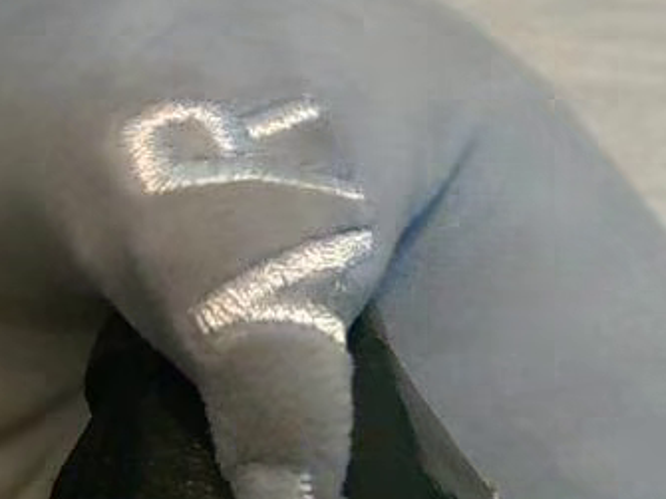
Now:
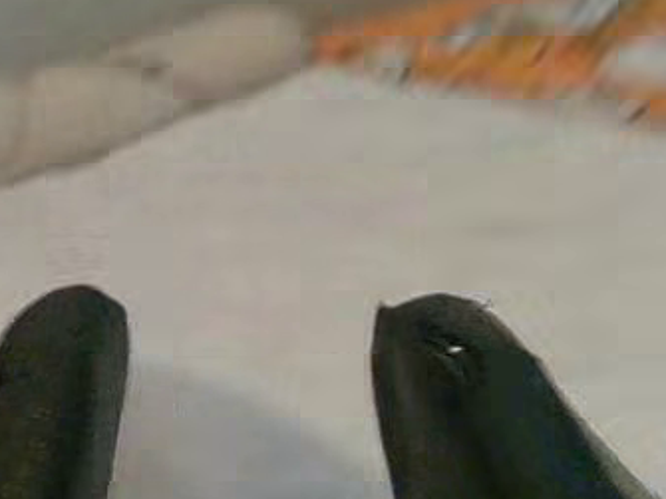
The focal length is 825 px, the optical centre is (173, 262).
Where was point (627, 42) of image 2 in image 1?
out of view
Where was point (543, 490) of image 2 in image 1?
on the gripper
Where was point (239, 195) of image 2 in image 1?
out of view
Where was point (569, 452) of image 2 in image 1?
on the gripper
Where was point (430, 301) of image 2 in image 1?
on the gripper
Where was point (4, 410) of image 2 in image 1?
on the gripper
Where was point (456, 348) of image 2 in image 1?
on the gripper
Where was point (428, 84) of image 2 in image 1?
out of view
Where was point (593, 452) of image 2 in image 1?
on the gripper
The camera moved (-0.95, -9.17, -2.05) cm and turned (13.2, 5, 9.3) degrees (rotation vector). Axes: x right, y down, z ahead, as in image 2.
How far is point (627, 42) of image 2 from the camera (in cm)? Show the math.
Same point in image 1: out of view, so can't triangulate
Depth ~ 102.2 cm
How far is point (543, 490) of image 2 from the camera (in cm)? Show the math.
Same point in image 1: it moves with the camera, so can't triangulate
Depth ~ 6.4 cm
